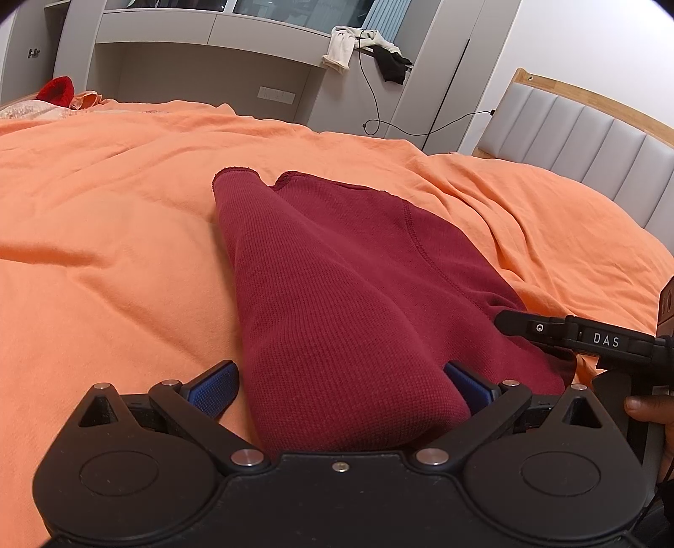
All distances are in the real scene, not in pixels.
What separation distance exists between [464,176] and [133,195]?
0.580 metres

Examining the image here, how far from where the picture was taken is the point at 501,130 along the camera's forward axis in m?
1.226

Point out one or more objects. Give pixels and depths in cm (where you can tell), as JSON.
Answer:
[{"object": "grey padded headboard", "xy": [590, 139], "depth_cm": 80.7}, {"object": "orange bedsheet", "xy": [105, 211], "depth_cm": 18.2}, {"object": "dark red knit garment", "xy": [337, 287]}]

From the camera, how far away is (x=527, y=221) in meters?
0.471

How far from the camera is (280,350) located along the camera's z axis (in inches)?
4.15

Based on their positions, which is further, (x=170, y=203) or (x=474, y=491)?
(x=170, y=203)

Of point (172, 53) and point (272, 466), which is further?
point (172, 53)

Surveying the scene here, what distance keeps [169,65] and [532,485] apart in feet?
7.624

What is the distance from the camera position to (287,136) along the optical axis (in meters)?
0.512

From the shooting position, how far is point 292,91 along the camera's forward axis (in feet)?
5.903

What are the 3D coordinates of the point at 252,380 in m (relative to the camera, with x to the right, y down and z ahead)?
(-0.033, 0.032, 0.108)

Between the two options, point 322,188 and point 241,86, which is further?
point 241,86

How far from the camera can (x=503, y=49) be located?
4.600 feet

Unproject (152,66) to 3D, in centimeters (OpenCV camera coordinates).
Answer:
(-122.4, -145.7, 135.6)

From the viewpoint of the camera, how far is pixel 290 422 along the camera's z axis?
93 millimetres

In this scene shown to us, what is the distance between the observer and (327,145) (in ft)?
1.746

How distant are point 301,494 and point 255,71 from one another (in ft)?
7.338

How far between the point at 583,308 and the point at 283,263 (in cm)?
42.1
